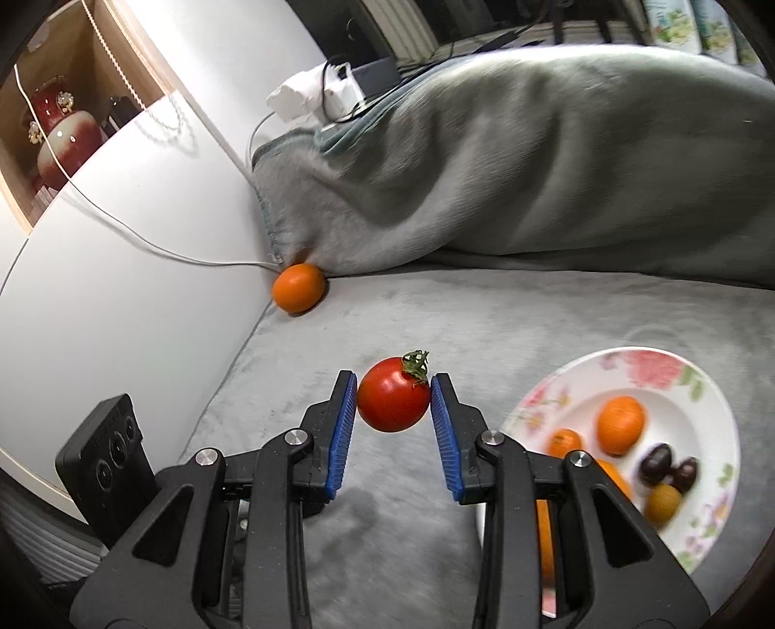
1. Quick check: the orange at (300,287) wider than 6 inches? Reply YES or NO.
NO
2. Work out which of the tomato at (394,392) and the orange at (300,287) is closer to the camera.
The tomato
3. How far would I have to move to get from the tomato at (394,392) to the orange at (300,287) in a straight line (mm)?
Approx. 304 millimetres
